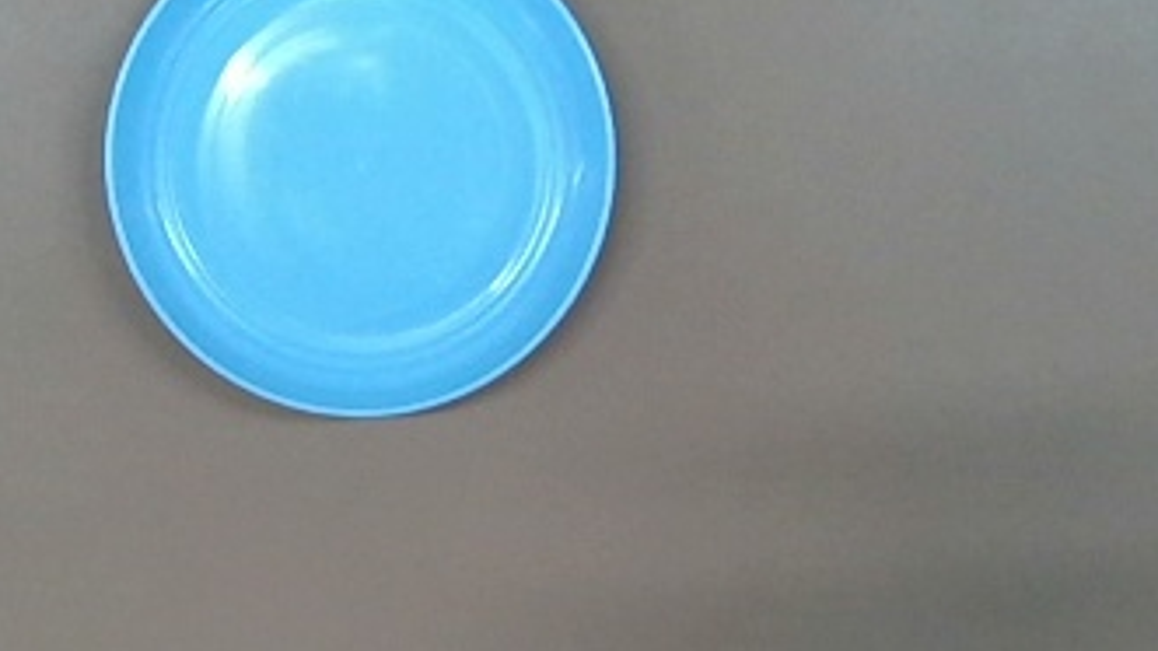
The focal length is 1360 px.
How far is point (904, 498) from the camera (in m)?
0.566
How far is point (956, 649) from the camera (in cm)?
57.6
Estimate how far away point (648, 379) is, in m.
0.558
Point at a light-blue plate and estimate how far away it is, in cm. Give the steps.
Pixel: (362, 131)
Opposite edges: (106, 159), (613, 159)
Size in the image = 613 − 106 = 507 px
Physical size ≈ 19.6 cm
Depth = focal length × physical size / size in the image = 1360 × 19.6 / 507 = 52.6 cm
